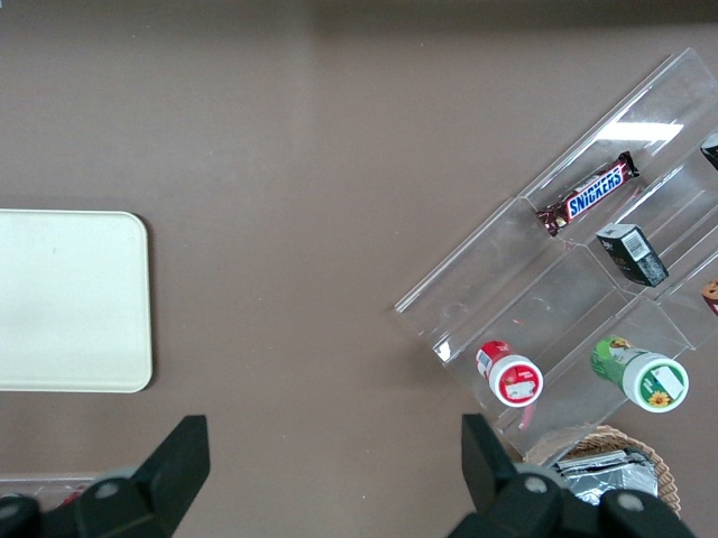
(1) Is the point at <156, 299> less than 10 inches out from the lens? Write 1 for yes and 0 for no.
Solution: 0
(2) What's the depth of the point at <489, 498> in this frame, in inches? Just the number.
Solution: 4.3
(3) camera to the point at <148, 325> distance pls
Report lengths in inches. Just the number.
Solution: 24.4
